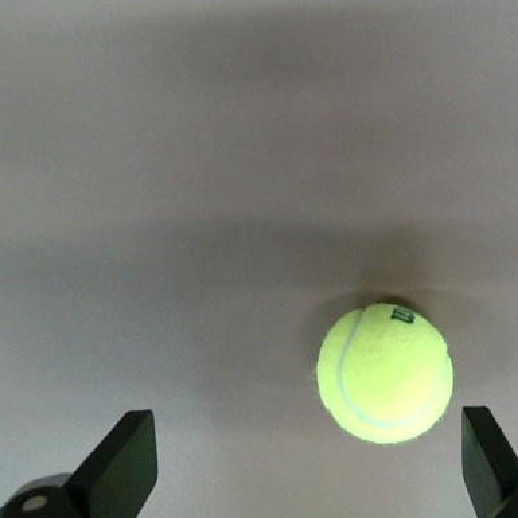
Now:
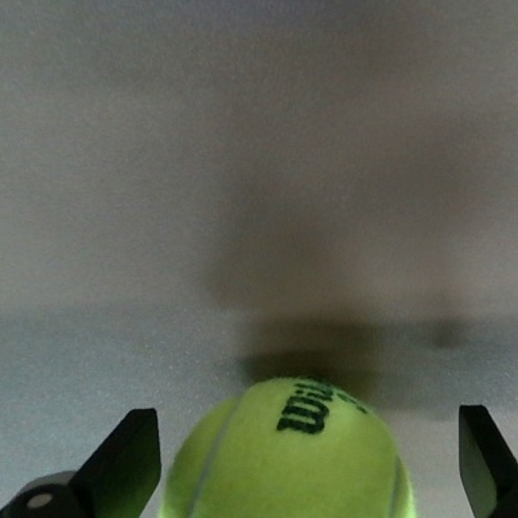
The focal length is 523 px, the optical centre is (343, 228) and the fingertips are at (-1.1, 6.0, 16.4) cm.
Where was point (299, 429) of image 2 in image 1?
[401, 320]
